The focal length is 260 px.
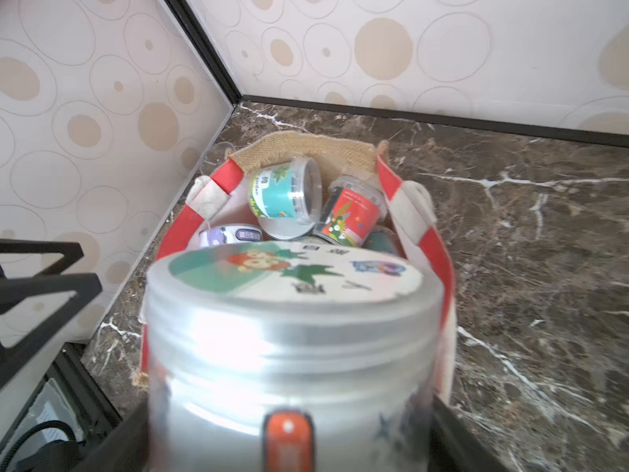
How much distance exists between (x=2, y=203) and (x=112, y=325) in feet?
0.95

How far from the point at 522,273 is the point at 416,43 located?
1.196 ft

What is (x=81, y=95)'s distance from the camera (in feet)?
1.51

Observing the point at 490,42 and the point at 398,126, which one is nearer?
the point at 490,42

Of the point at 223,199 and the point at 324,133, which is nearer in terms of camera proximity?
the point at 223,199

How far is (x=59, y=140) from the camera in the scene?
0.45 meters

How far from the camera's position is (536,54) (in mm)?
401

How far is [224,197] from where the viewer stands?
0.30 m

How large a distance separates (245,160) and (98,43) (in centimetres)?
46.3

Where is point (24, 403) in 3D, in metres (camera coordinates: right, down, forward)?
(-0.640, 0.345, 0.519)

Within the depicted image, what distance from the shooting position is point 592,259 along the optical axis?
0.37 m

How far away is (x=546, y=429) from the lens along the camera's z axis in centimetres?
31.7

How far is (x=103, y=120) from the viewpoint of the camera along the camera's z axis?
50.2 cm

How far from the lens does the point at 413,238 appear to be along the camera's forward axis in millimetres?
221

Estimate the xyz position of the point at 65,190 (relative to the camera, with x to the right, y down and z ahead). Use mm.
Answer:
(-498, -84, 476)

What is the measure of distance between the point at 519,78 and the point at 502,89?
25 millimetres

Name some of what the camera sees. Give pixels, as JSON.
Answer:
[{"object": "cartoon-sticker lid", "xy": [287, 326]}]

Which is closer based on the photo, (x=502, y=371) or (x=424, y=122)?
(x=502, y=371)
